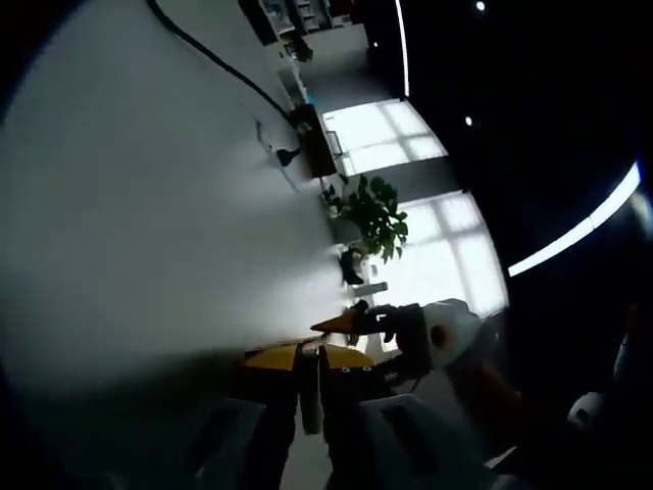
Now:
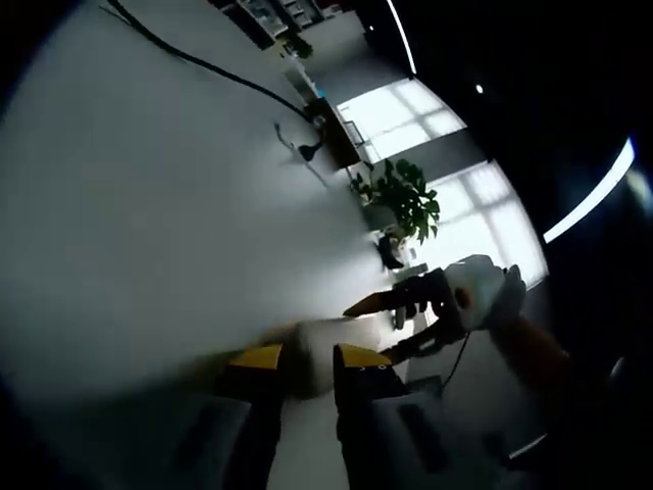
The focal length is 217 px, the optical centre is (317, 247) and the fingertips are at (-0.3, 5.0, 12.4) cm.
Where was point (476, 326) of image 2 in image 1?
[445, 365]
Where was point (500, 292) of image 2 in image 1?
[474, 338]
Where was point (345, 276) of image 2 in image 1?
[306, 287]
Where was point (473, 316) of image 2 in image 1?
[446, 356]
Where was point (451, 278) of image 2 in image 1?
[429, 316]
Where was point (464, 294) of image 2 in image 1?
[442, 334]
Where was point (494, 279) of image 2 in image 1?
[470, 325]
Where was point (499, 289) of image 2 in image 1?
[474, 335]
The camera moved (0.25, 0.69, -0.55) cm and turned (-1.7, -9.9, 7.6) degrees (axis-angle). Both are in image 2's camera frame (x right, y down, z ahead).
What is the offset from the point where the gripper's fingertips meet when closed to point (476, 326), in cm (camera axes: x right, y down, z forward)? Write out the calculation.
In image 1: (445, 365)
Lens distortion: too large to triangulate
Depth ≈ 15.6 cm
Right of the camera ≈ 15.4 cm
Down from the camera ≈ 7.6 cm
From the fingertips = (right, down, depth) - fingertips = (15.4, 7.6, 15.6) - (-0.3, 5.0, 12.4) = (15.7, 2.6, 3.2) cm
Between the fingers? no
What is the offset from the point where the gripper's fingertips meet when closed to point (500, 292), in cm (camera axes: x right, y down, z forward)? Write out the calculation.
In image 1: (474, 338)
Lens distortion: too large to triangulate
Depth ≈ 14.4 cm
Right of the camera ≈ 17.1 cm
Down from the camera ≈ 4.2 cm
From the fingertips = (right, down, depth) - fingertips = (17.1, 4.2, 14.4) - (-0.3, 5.0, 12.4) = (17.4, -0.8, 2.0) cm
Between the fingers? no
